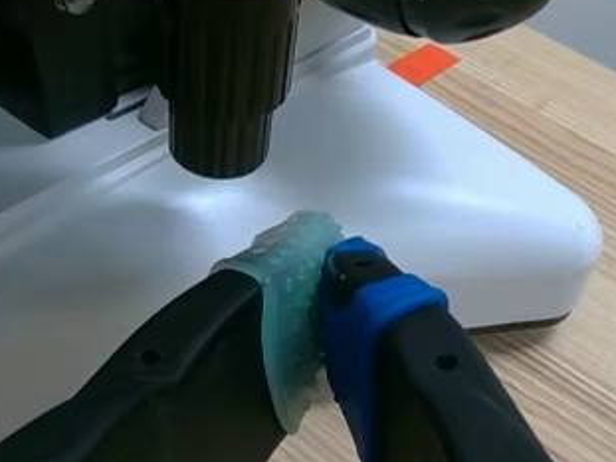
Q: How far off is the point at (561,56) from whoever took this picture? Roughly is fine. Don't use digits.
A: Thirty-nine centimetres
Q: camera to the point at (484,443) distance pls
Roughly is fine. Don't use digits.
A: Seven centimetres
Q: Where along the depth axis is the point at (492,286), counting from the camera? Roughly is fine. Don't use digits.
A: Twenty-three centimetres
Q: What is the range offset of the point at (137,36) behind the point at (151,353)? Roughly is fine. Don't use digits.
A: Ten centimetres
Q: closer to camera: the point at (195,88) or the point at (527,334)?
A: The point at (195,88)
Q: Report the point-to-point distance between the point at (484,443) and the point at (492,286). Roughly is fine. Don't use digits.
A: Sixteen centimetres
